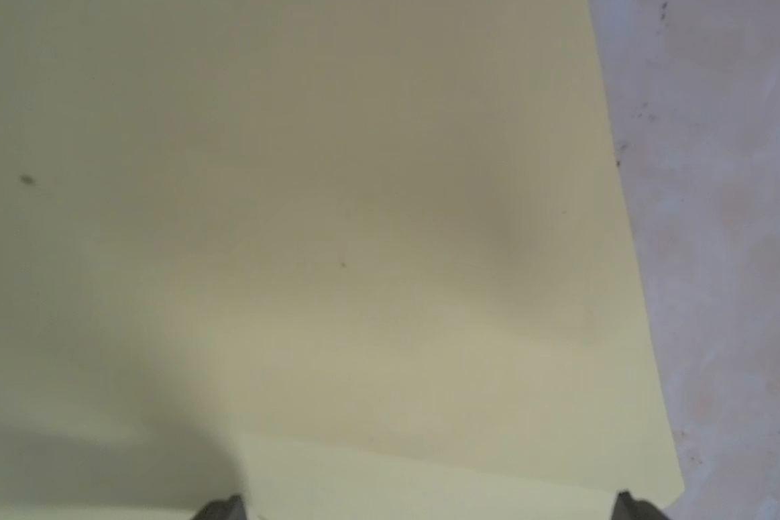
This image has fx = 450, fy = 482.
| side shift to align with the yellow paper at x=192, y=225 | Left 1.6 inches |
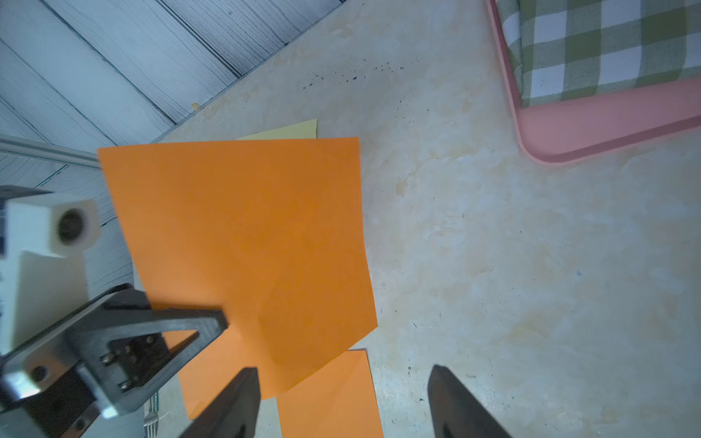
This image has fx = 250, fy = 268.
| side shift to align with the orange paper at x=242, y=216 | Left 2.7 inches |
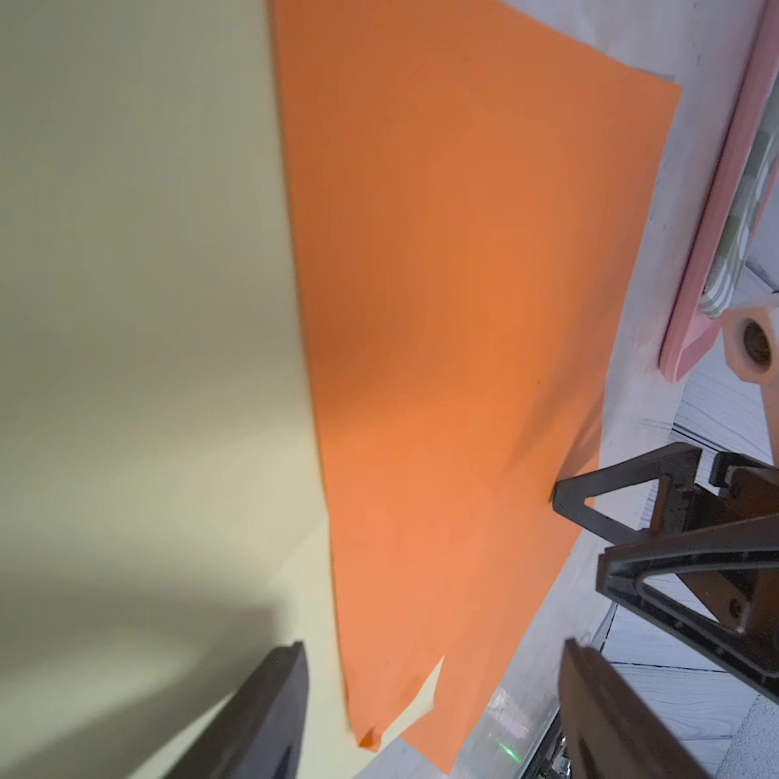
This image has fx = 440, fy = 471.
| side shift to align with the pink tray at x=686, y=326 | Right 7.5 inches |
